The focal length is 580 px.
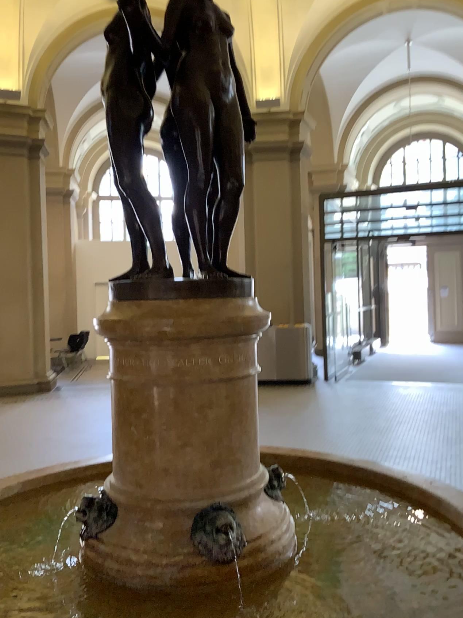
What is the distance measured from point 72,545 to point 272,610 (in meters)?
0.89

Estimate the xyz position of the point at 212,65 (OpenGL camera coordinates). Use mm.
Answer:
(-54, 676, -1613)

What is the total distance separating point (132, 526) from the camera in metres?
1.60

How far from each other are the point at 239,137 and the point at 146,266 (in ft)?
1.53

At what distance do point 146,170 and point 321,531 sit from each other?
1.27 metres

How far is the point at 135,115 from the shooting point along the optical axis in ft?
5.50

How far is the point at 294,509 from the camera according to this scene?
1.84 m

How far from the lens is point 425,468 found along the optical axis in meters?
2.39

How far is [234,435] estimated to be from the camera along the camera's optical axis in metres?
1.66

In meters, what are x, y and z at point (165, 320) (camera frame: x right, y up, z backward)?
(-0.17, -0.03, -1.55)

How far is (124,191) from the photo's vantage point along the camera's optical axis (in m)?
1.69

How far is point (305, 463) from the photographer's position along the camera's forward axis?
2.39 metres

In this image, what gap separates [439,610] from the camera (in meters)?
1.48

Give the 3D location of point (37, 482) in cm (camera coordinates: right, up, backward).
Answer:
(-79, -70, -241)

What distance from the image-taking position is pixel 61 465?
8.31 ft

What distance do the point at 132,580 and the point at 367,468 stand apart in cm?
112

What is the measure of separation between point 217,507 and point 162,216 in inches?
33.5

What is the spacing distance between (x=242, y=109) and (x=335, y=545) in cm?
136
